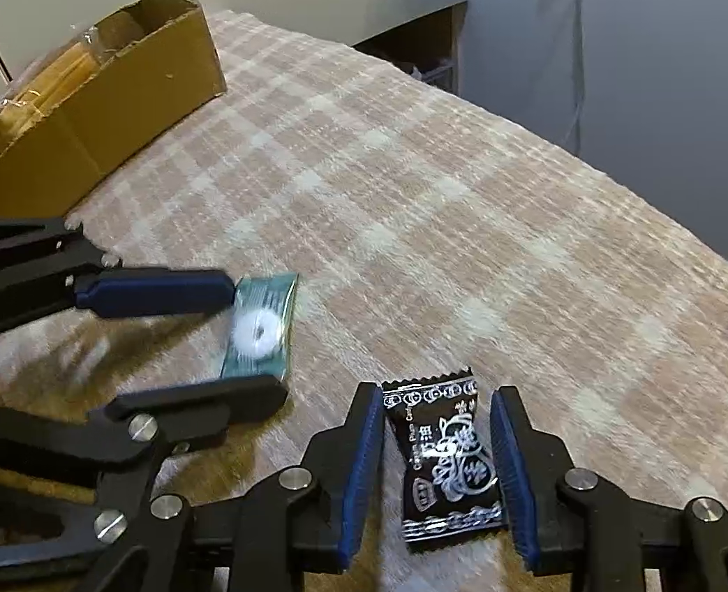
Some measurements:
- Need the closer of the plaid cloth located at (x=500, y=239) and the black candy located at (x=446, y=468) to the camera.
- The black candy
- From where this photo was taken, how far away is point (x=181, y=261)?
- Roughly 0.176 metres
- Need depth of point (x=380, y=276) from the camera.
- Roughly 0.154 metres
